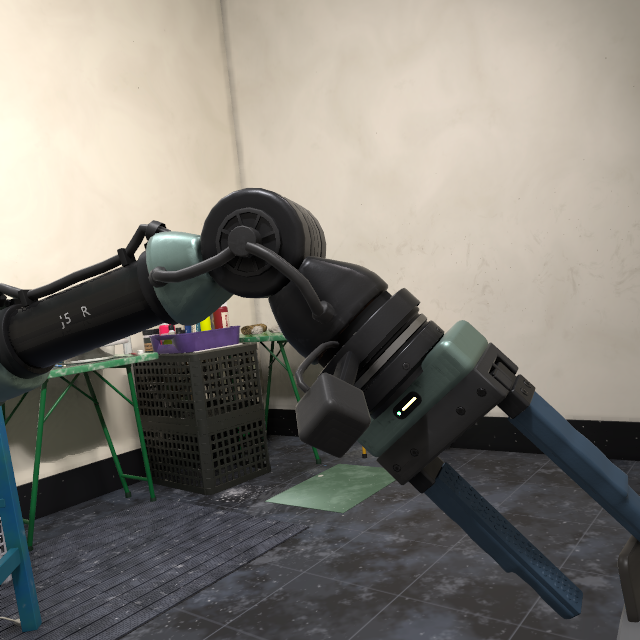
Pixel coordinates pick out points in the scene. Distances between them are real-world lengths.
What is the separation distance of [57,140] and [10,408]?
112.4 cm

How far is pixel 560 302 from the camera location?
2.436 m

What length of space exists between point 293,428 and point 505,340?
1.310 meters

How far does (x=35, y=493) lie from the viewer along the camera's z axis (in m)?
2.056

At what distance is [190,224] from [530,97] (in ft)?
5.574

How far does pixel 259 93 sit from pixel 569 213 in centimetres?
177.2

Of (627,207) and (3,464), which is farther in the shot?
(627,207)

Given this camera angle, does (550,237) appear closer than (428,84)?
Yes

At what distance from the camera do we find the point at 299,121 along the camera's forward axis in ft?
10.296

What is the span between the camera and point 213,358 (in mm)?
2511

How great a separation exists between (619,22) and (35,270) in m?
2.415

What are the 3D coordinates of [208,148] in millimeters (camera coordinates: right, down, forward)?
(-594, -914, 3254)

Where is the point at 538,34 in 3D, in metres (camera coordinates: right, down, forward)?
(0.854, -1.117, 2.389)

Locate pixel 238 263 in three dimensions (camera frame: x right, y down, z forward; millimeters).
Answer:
(-42, -29, 313)

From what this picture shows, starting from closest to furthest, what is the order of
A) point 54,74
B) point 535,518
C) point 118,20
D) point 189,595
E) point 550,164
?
point 189,595
point 535,518
point 550,164
point 54,74
point 118,20

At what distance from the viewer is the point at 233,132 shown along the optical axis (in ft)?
11.189

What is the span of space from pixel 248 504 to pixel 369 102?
1882mm

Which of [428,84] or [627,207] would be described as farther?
[428,84]

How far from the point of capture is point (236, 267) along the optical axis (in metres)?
0.314

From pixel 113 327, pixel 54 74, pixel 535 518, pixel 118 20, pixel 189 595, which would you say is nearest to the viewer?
pixel 113 327

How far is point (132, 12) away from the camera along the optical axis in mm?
2922

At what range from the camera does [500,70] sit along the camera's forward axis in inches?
98.09

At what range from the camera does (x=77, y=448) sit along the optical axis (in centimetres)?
256.2
